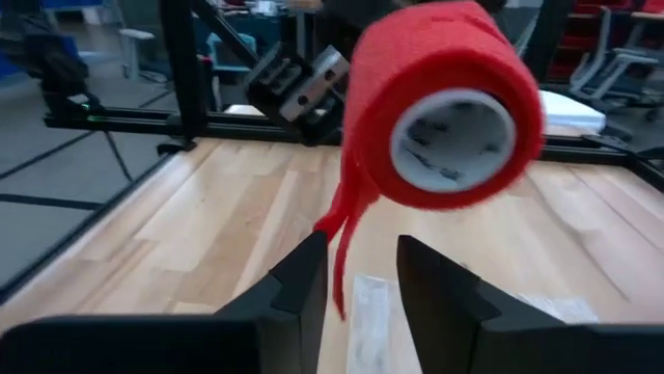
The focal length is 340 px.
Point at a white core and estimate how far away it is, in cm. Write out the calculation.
Pixel: (454, 135)
Edge pixels: (391, 140), (514, 140)
Size in pixels = 514 - 391 = 123 px
Actual size ≈ 3.0 cm
Depth = focal length * actual size / size in pixels = 340 * 3.0 / 123 = 8.3 cm
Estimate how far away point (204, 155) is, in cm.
51.5
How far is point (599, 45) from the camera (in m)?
2.811
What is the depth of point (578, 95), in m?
2.776
